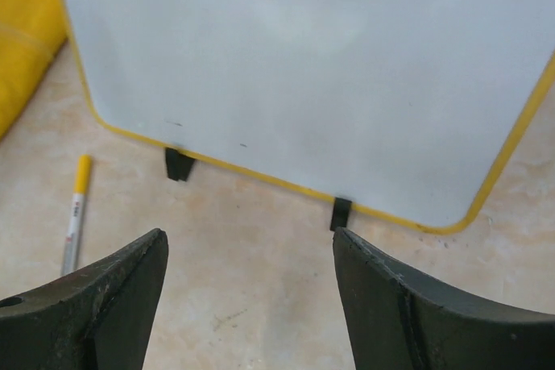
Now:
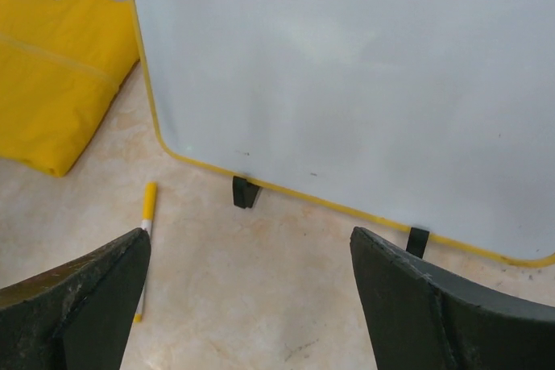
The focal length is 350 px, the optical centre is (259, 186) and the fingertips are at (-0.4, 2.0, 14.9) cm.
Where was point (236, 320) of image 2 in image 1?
[167, 293]
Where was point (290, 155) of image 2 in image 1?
[220, 125]
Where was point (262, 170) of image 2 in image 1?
[195, 142]
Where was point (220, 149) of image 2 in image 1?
[154, 121]
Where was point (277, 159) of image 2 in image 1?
[210, 131]
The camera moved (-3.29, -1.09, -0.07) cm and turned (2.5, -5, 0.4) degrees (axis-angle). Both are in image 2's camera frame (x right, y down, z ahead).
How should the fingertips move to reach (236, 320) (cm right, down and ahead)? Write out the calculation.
Match in image 1: (167, 293)
Lens distortion: small
With the camera's turn undone = (167, 293) rotated by (-2.5, 5, -0.4) degrees = (199, 308)
Disparity in x = 199 - 236 = -37 px
Pixels from centre = 199 - 259 = -60 px
Depth = (focal length * move right - pixels from centre * move ahead) / disparity = (350 * (-3.29) - (-60) * (-0.07)) / (-37) = (-1151.5 - 4.2) / (-37) = -1155.7 / (-37) = 31.2 cm
Right of the camera = (x - centre x) * depth / focal length = (236 - 259) * 31.2 / 350 = -2.1 cm
Down from the camera = (y - centre y) * depth / focal length = (320 - 186) * 31.2 / 350 = 11.9 cm
From the fingertips = (right, down, depth) - fingertips = (-2.1, 11.9, 31.2) - (-0.4, 2.0, 14.9) = (-1.7, 9.9, 16.3) cm
Is that point where the fingertips would close? no
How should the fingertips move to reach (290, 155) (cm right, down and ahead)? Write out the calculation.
Match in image 1: (220, 125)
Lens distortion: small
With the camera's turn undone = (220, 125) rotated by (-2.5, 5, -0.4) degrees = (250, 141)
Disparity in x = 250 - 290 = -40 px
Pixels from centre = 250 - 259 = -9 px
Depth = (focal length * move right - pixels from centre * move ahead) / disparity = (350 * (-3.29) - (-9) * (-0.07)) / (-40) = (-1151.5 - 0.63) / (-40) = -1152.13 / (-40) = 28.8 cm
Right of the camera = (x - centre x) * depth / focal length = (290 - 259) * 28.8 / 350 = 2.6 cm
Down from the camera = (y - centre y) * depth / focal length = (155 - 186) * 28.8 / 350 = -2.6 cm
From the fingertips = (right, down, depth) - fingertips = (2.6, -2.6, 28.8) - (-0.4, 2.0, 14.9) = (3.0, -4.6, 13.9) cm
Is that point where the fingertips would close? no
